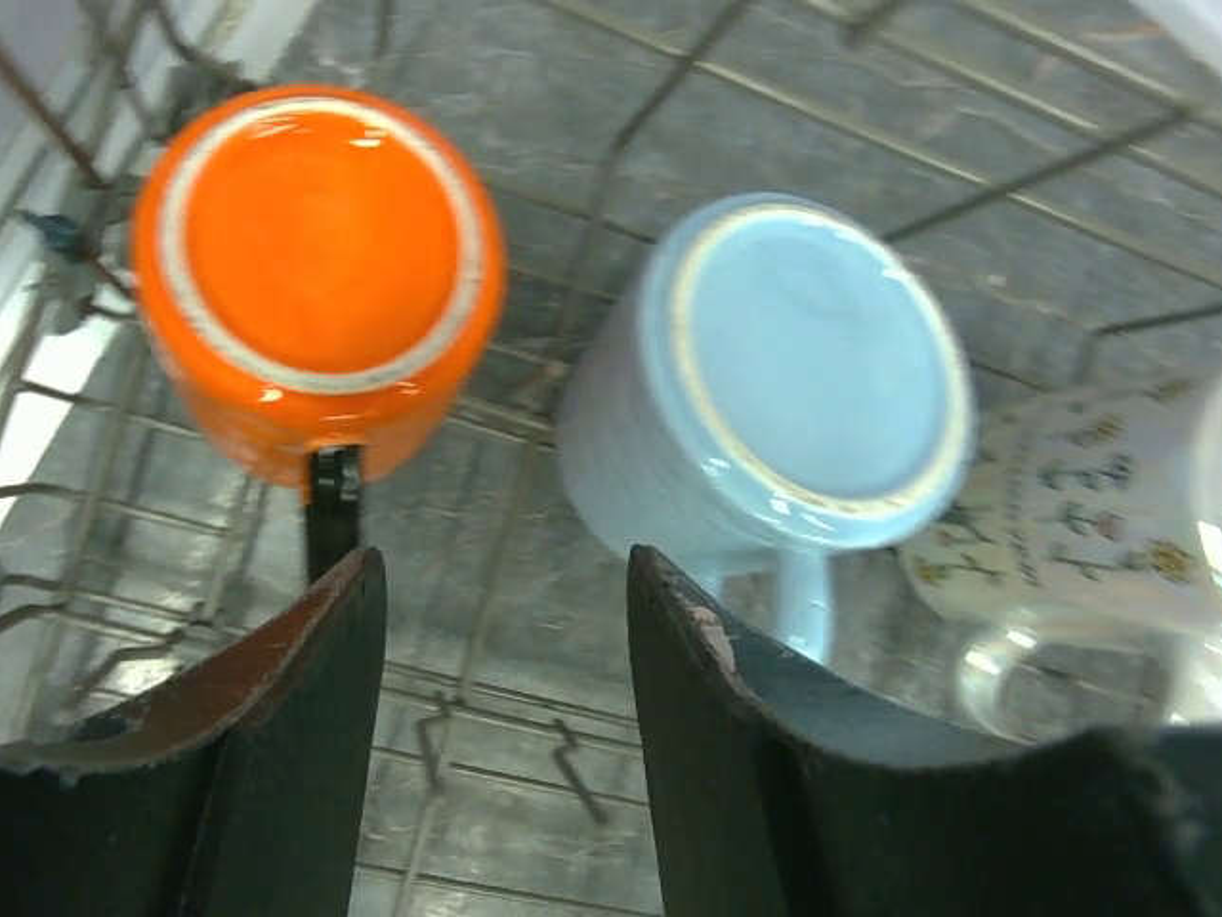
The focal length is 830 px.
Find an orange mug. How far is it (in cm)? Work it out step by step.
Position in the image: (319, 266)
Edge pixels: (152, 173), (463, 380)
Apparent size = √((463 − 152)² + (380 − 173)²) = 374 px
True size ≈ 8.0 cm
Depth = focal length × true size / apparent size = 830 × 8.0 / 374 = 17.8 cm
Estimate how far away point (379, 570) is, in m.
0.134
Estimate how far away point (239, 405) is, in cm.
17.5
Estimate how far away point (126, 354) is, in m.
0.291
